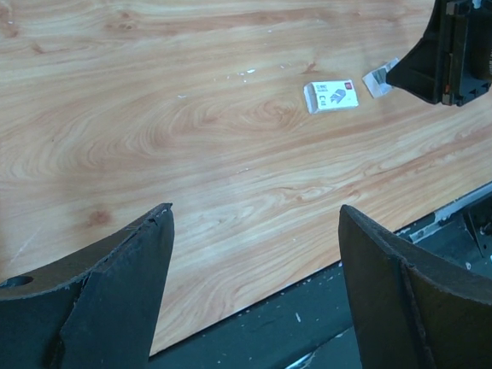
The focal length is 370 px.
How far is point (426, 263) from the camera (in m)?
0.089
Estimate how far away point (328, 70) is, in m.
0.417
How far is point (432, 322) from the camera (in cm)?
7.1
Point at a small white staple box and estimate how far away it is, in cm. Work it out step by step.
Pixel: (330, 96)
Endpoints: (306, 99), (355, 91)
Size in the image = √((355 − 306)² + (99 − 91)²) = 50 px
True size ≈ 5.6 cm
Depth = focal length × true size ÷ size in the image = 370 × 5.6 ÷ 50 = 41.4 cm
